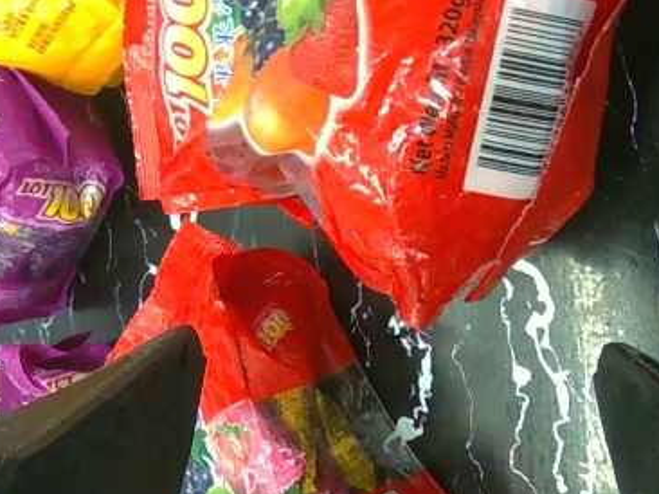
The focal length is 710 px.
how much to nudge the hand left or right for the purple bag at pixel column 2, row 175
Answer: Looks like 171 millimeters to the left.
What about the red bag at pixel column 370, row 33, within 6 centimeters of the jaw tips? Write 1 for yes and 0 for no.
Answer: 0
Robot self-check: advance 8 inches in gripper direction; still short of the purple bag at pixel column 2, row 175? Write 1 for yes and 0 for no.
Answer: 0
